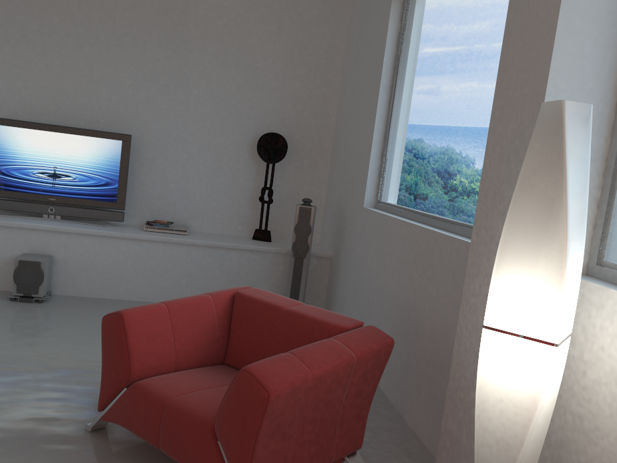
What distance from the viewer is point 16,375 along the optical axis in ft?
11.8

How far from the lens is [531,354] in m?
1.81

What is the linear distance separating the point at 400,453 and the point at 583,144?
208cm

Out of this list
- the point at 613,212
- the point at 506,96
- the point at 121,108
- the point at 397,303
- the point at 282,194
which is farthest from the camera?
the point at 282,194

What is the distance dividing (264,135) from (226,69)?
0.79 meters

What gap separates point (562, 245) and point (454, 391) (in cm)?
114

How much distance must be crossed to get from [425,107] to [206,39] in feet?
9.23

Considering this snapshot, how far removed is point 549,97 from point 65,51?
5052 millimetres

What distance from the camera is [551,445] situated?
7.47ft

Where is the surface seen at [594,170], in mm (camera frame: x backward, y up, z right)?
(-2288, 237, 1102)

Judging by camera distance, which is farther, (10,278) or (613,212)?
(10,278)

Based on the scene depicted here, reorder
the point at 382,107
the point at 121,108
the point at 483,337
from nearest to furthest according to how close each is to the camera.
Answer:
the point at 483,337 < the point at 382,107 < the point at 121,108

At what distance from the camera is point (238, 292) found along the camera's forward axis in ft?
11.1

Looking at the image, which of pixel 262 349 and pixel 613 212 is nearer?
pixel 613 212

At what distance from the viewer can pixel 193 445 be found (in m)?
2.46

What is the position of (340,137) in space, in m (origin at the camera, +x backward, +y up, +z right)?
(-6.12, 0.97, 0.33)

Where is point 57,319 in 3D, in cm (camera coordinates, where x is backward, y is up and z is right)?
(-480, -72, -204)

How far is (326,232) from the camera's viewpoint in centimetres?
629

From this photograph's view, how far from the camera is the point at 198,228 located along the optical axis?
6.30 meters

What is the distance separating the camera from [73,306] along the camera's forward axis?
5.21m

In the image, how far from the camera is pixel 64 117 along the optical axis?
590 centimetres

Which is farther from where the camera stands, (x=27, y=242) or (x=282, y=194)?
(x=282, y=194)

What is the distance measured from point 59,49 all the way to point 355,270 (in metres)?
3.63
